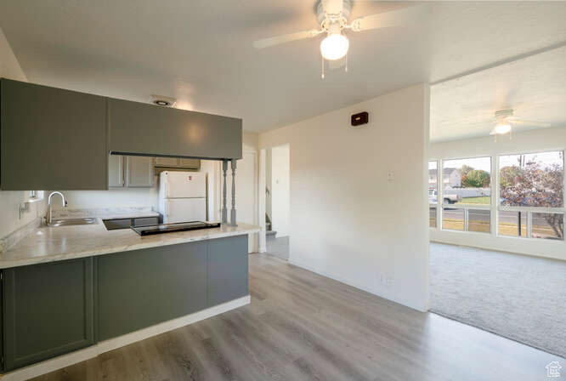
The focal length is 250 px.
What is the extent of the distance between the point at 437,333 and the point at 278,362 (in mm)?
1491

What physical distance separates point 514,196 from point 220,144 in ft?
19.8

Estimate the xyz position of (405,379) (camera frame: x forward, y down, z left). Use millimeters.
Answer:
(1731, 1312, -852)

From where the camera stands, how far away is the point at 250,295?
309 cm

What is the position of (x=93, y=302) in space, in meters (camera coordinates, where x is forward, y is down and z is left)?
(1.99, 0.89, 1.51)

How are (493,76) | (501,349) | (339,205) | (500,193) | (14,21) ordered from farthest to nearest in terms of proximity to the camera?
(500,193) → (339,205) → (493,76) → (501,349) → (14,21)

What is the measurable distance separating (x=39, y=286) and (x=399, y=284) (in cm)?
331

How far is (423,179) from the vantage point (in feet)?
8.84

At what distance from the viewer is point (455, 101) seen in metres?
3.35

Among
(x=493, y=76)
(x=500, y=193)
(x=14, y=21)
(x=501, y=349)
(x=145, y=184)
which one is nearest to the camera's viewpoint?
(x=14, y=21)

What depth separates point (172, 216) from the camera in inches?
172

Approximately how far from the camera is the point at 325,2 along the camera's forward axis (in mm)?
1455

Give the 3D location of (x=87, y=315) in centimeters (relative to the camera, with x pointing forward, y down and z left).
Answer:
(195, 97, 153)

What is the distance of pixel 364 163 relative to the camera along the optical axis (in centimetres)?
328

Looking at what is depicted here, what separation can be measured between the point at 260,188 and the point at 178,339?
10.9 feet

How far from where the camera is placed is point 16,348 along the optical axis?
5.62 ft

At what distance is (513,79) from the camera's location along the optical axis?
2.65 m

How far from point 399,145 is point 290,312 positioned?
2244 mm

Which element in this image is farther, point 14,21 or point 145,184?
point 145,184

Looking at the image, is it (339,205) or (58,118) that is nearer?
(58,118)

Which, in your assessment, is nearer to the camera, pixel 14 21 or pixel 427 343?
pixel 14 21

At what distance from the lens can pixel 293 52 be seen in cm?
209

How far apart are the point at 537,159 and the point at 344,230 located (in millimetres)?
4544
